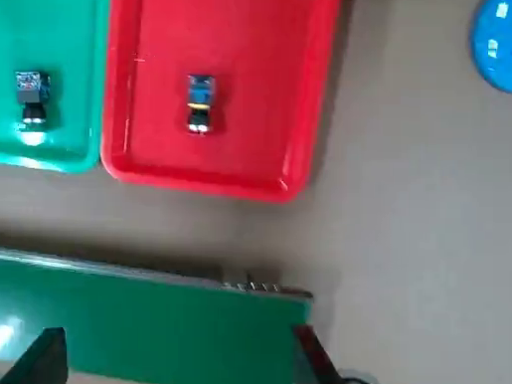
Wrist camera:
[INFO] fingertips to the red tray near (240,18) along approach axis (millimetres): 345
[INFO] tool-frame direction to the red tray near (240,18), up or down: up
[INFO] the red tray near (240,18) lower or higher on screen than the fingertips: higher
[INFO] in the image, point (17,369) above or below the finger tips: below
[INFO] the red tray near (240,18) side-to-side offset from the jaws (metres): right: 0.053
